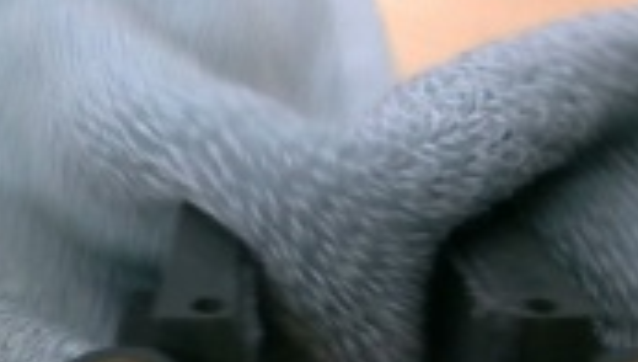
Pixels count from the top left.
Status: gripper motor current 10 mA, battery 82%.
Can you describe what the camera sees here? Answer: A bunched, fuzzy blue-grey cloth that looks like a towel fills most of the view, with folds running across it. Two dark gripper fingers are at the bottom, with part of the cloth between them. A plain orange-tan surface shows at the top, and the picture is blurry.
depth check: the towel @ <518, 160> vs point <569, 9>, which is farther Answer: point <569, 9>
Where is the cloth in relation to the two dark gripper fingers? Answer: Part of the cloth is between the two fingers, and more of it lies around them.
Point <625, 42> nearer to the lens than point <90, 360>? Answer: no
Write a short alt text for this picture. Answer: Blurry close-up of a blue-grey fuzzy cloth at a robot gripper's dark fingers.
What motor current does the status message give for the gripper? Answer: The gripper motor current is given as 10 mA.
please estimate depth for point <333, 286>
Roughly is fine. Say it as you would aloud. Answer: nine centimetres
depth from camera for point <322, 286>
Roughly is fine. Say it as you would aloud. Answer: nine centimetres
